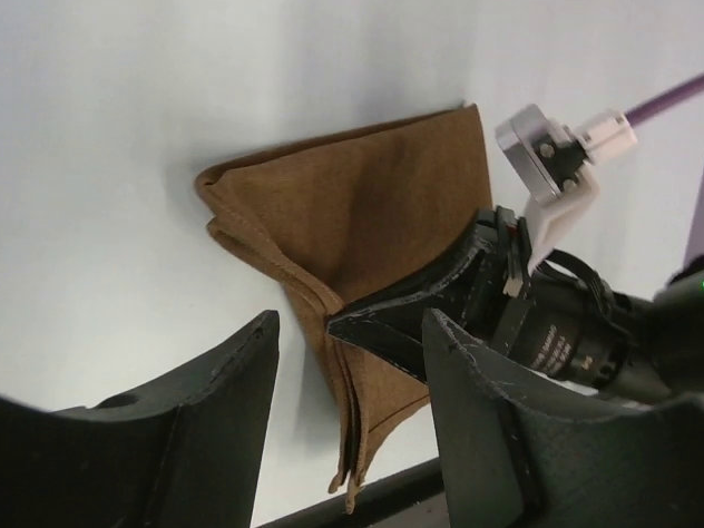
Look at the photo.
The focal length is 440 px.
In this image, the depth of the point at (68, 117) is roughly 8.1 in.
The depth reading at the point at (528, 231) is 8.6 in.
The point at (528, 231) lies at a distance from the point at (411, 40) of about 6.8 in.
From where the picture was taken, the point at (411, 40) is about 12.1 in away.
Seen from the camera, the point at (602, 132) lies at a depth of 7.0 in.
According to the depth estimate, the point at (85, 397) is 9.1 in from the camera.
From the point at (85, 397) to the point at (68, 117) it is 5.7 in.
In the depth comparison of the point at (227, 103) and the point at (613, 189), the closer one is the point at (227, 103).
